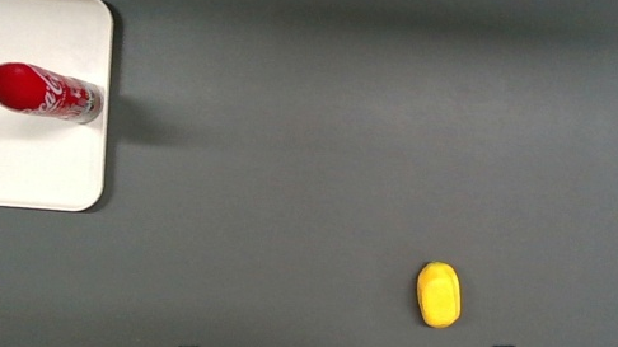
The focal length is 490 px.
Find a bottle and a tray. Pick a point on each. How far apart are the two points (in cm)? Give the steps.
Bottle: at (38, 94), depth: about 49.4 cm
Tray: at (36, 167), depth: about 60.7 cm
Gap across the image: about 10.6 cm
Depth gap = 60.7 - 49.4 = 11.3 cm
Straight-line distance = sqrt(gap across the image^2 + depth gap^2) = sqrt(10.6^2 + 11.3^2) = 15.5 cm
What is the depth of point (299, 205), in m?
0.62
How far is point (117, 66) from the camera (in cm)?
60.7
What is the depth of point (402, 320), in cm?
62.6
